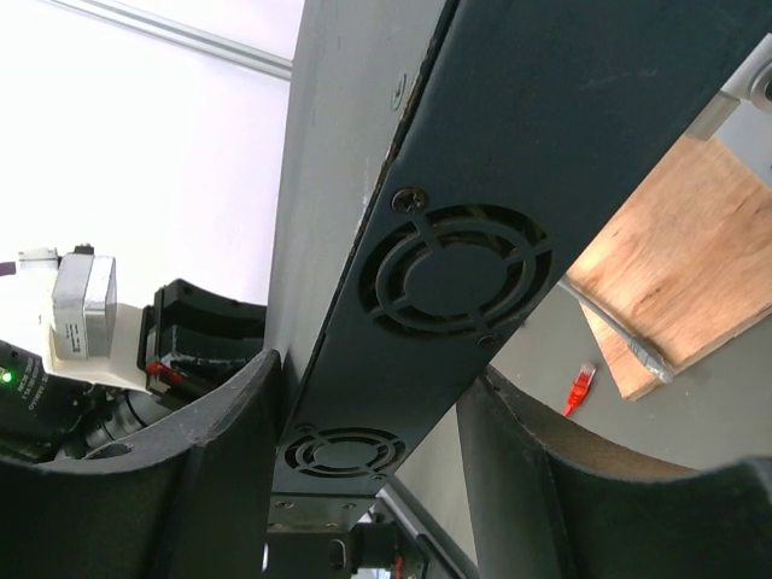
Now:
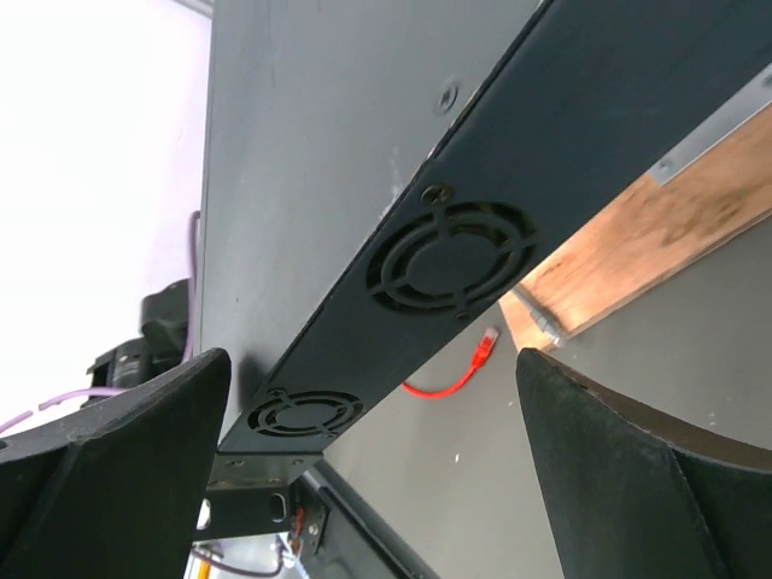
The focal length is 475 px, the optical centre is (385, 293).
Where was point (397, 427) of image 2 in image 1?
hidden
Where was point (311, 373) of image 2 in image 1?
[334, 407]
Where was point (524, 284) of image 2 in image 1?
[619, 312]
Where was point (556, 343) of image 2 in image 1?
[662, 378]
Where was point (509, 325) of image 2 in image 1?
[607, 359]
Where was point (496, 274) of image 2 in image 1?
[512, 289]
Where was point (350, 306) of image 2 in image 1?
[353, 333]
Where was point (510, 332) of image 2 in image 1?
[609, 367]
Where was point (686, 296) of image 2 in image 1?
out of view
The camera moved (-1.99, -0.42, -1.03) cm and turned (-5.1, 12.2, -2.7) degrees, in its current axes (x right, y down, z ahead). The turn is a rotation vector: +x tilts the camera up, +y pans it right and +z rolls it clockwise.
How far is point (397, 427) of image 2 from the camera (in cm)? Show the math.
In image 1: hidden, so can't triangulate
Depth by eye ≈ 57.9 cm
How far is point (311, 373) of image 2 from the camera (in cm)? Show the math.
In image 1: (334, 407)
Lens distortion: small
Corrected for the turn = (334, 407) rotated by (5.1, -12.2, 2.7) degrees = (225, 362)
Shift in x = 225 − 311 = -86 px
Pixels from centre = 225 − 385 = -160 px
Depth = (focal length × move right − pixels from centre × move ahead) / shift = (475 × (-1.99) − (-160) × (-1.03)) / (-86) = (-945.25 − 164.8) / (-86) = -1110.05 / (-86) = 12.9 cm
